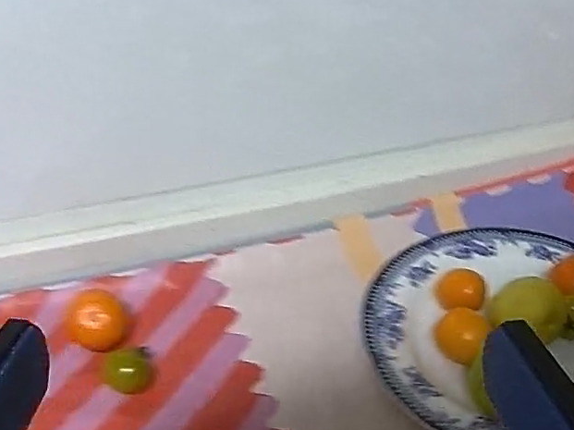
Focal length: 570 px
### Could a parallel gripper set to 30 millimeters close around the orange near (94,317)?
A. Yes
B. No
B

